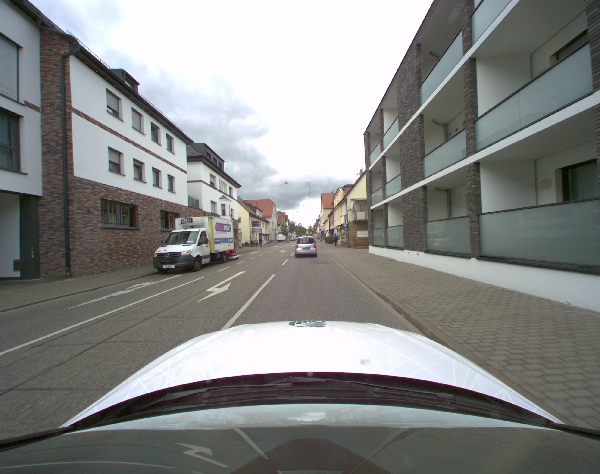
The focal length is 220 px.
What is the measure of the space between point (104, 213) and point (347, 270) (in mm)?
12356

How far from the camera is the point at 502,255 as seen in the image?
219 inches

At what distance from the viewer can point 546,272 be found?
4.48m

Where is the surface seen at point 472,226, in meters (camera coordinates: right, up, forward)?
(4.82, 0.27, 6.43)

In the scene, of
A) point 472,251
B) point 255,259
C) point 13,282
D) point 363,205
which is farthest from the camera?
point 363,205

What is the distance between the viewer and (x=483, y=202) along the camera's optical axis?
6.33m

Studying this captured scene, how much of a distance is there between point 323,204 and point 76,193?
204 ft

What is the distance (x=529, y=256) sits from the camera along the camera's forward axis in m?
4.91

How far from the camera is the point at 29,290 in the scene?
26.6ft

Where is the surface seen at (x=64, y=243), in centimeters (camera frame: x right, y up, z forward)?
(-1027, -34, 964)

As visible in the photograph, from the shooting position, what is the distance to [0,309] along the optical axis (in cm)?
599

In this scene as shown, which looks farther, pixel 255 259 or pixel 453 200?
pixel 255 259

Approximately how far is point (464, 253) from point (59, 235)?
15646 millimetres

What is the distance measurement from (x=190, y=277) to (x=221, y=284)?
311cm

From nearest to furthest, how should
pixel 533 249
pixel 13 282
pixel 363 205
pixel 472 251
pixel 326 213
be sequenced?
pixel 533 249, pixel 472 251, pixel 13 282, pixel 363 205, pixel 326 213

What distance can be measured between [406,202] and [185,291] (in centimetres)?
988

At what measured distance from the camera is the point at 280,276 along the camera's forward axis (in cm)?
911

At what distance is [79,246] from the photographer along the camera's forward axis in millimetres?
9716

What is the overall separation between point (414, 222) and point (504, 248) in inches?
176

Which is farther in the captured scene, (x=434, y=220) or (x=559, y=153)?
(x=434, y=220)

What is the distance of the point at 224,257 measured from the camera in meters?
14.9

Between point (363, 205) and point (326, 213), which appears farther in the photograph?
point (326, 213)

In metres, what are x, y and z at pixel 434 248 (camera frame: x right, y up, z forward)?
(5.01, -0.47, 8.62)
